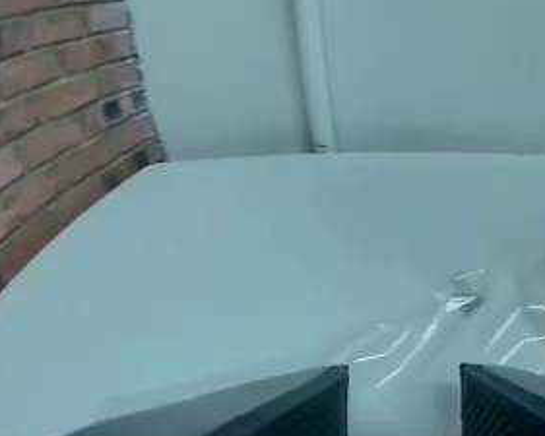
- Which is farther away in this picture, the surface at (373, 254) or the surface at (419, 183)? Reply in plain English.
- Out of the surface at (373, 254) and the surface at (419, 183), the one further from the camera is the surface at (419, 183).
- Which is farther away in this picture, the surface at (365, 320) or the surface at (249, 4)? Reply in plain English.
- Out of the surface at (365, 320) and the surface at (249, 4), the one further from the camera is the surface at (249, 4).
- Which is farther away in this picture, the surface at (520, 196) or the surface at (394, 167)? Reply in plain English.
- Out of the surface at (520, 196) and the surface at (394, 167), the one further from the camera is the surface at (394, 167).
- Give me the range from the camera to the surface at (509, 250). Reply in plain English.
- The surface at (509, 250) is at a depth of 19.8 cm.
